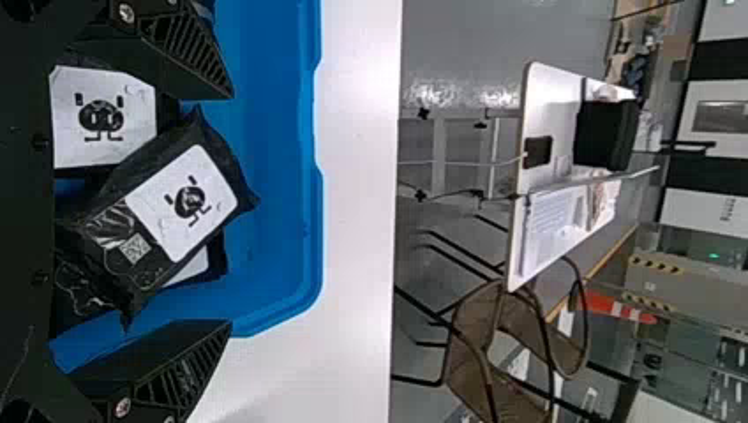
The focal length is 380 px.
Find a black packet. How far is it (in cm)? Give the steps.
Position in the image: (136, 245)
Endpoints: (90, 270), (234, 157)
Size in pixels = √((234 - 90)² + (270 - 157)²) = 183 px
Physical size ≈ 11.8 cm
Depth = focal length · physical size / size in pixels = 380 · 11.8 / 183 = 24.5 cm
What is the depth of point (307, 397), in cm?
46.1
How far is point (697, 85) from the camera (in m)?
7.34
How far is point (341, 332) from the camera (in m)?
0.48
